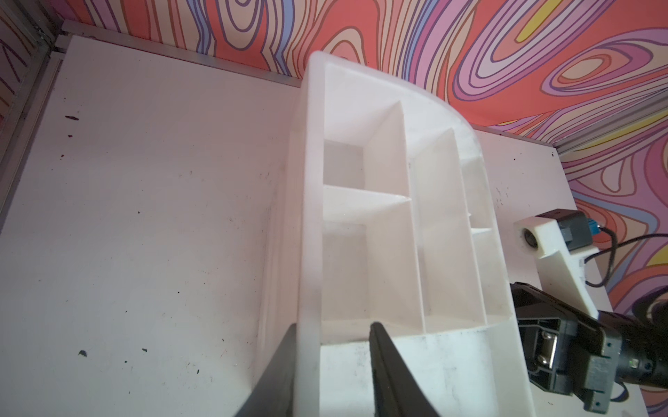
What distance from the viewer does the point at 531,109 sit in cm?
59.0

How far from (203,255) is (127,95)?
246 mm

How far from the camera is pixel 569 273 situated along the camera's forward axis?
0.703 feet

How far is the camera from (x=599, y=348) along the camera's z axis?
7.51 inches

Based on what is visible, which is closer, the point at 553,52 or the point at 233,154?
the point at 233,154

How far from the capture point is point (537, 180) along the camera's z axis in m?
0.621

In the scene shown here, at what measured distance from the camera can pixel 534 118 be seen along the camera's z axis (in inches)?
24.55

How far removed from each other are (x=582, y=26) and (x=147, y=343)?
31.35 inches

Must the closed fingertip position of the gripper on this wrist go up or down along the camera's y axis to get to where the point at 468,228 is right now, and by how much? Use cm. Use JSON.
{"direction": "up", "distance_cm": 3.5}

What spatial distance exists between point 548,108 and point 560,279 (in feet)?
1.872

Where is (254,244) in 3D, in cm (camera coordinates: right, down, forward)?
(-11.6, 5.3, 33.4)

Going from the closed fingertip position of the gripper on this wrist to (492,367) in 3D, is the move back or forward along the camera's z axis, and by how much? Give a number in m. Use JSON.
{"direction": "forward", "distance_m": 0.073}

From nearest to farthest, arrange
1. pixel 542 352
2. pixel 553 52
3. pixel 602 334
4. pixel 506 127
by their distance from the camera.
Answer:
pixel 602 334
pixel 542 352
pixel 553 52
pixel 506 127

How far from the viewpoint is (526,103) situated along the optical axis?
0.572 metres

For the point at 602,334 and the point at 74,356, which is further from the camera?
the point at 74,356

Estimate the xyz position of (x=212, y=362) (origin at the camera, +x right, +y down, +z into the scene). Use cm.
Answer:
(-14.8, 17.8, 28.0)

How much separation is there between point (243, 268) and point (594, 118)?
0.941 m

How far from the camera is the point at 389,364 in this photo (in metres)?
0.072

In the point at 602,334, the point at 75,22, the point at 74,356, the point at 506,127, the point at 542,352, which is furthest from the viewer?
the point at 506,127

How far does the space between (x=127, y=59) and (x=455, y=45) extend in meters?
0.545

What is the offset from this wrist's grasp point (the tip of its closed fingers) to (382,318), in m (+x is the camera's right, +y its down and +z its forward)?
(0.031, 0.020, 0.059)

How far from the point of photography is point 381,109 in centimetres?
15.8

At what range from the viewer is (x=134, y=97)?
1.106ft

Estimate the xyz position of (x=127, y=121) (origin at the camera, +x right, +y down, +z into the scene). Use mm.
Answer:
(-291, -110, 325)

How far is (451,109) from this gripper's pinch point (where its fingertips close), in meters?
0.161

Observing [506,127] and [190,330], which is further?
[506,127]
